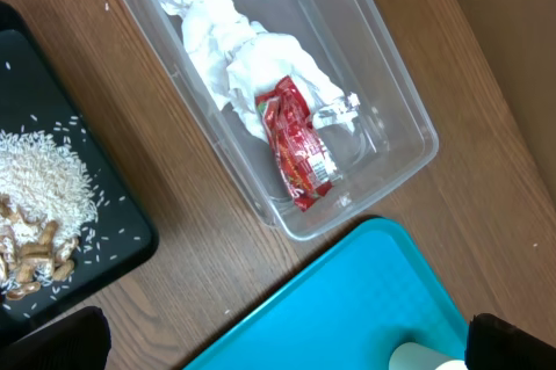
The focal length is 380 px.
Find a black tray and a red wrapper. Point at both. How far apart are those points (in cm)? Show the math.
Black tray: pixel (13, 94), depth ≈ 35.7 cm
Red wrapper: pixel (307, 166), depth ≈ 39.7 cm
Gap across the image ≈ 29.0 cm
Depth gap = 39.7 - 35.7 = 4.0 cm
Distance = √(gap across the image² + depth gap²) = √(29.0² + 4.0²) = 29.3 cm
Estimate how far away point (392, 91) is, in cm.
38.3
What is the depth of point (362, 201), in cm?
36.0
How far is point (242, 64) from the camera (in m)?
0.37
